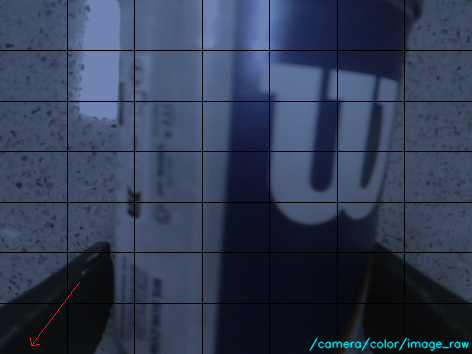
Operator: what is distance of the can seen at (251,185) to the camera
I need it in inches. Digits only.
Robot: 2.7
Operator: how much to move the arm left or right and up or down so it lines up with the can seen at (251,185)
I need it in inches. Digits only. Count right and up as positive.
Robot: (0.0, 1.7)
